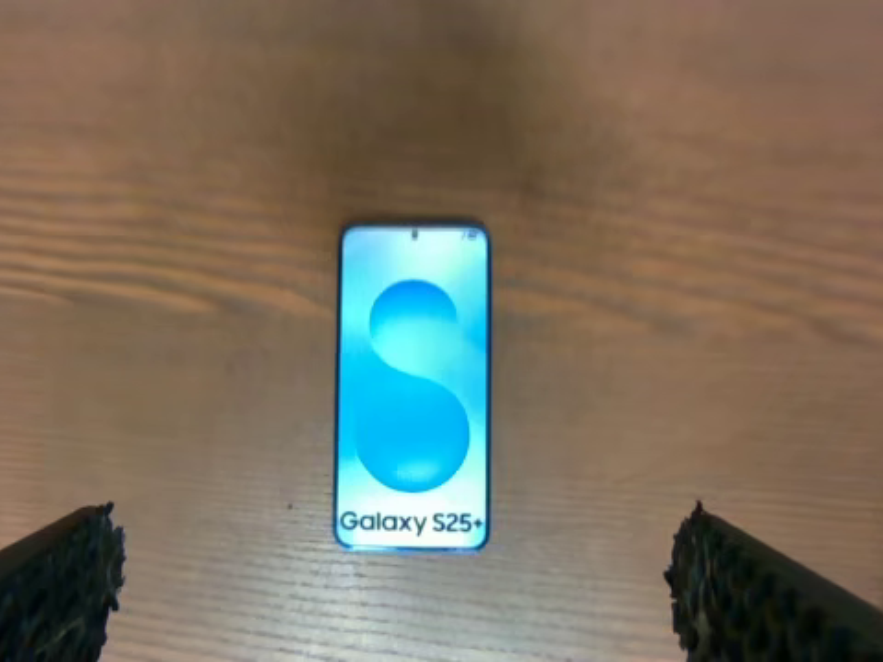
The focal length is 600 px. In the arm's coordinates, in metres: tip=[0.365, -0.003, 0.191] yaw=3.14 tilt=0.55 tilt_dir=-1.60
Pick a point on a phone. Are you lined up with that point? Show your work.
Phone: pixel (411, 493)
Going straight down, the gripper lands at: (394, 438)
Offset right in the picture ≈ 0.008 m
Offset up in the picture ≈ -0.026 m
Picture right, in the arm's axes = (cos(yaw), sin(yaw)) = (cos(3.14), sin(3.14)) = (-1.000, 0.002)
Picture up, in the arm's axes = (-sin(yaw), cos(yaw)) = (-0.002, -1.000)
Move = offset right × picture right + offset up × picture up = 0.008 × (-1.000, 0.002) + (-0.026) × (-0.002, -1.000) = (-0.008, 0.026) m
New position = tip + move = (0.365, -0.003) + (-0.008, 0.026) = (0.357, 0.023) m
Distance to move = √((-0.008)² + 0.026²) = 0.027 m
Lined up (within 0.02 m)? 0.027 ≥ 0.02, so no
